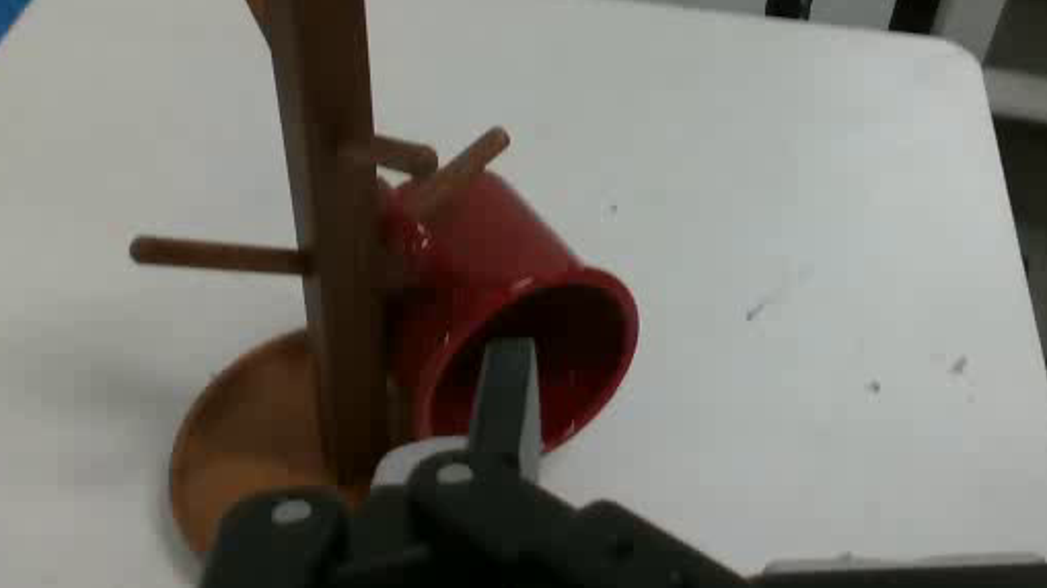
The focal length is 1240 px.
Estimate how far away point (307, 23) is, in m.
0.360
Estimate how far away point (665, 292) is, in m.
0.633
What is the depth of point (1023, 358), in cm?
62.8
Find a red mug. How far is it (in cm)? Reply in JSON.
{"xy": [492, 272], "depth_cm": 45.1}
